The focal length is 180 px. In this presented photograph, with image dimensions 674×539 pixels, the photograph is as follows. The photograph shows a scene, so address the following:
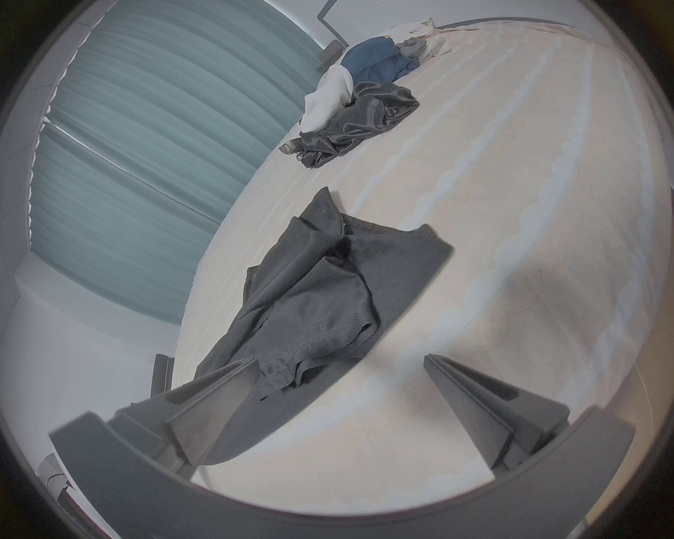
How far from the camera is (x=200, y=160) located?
3.533 feet

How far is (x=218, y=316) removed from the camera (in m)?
0.38

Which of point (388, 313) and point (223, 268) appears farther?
point (223, 268)

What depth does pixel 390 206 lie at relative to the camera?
16.2cm

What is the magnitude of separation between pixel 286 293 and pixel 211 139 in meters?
1.59

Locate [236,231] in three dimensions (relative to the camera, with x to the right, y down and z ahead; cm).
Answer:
(-36.3, -13.9, 60.5)

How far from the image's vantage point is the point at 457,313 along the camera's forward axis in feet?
0.30

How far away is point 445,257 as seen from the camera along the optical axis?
10.7cm

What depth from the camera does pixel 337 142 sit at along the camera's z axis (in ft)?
0.89

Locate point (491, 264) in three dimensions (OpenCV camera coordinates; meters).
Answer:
(0.090, -0.003, 0.086)

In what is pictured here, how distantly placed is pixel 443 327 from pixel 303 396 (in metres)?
0.12

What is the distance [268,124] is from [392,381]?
1668mm

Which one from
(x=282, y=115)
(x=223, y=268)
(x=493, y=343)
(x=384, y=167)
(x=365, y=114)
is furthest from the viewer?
(x=282, y=115)

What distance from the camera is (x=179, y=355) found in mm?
698

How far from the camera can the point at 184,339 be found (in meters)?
0.70

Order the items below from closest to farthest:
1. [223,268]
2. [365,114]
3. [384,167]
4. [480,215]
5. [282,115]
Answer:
[480,215] < [384,167] < [365,114] < [223,268] < [282,115]

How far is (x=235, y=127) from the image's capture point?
104.3 centimetres

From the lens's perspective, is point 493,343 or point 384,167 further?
point 384,167

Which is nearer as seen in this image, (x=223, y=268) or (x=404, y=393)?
(x=404, y=393)

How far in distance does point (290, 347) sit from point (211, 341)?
34.9 centimetres

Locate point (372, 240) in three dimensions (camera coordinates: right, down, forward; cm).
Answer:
(2.9, -2.3, 14.4)

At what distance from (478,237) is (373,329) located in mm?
92

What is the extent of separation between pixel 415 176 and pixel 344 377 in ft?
0.60
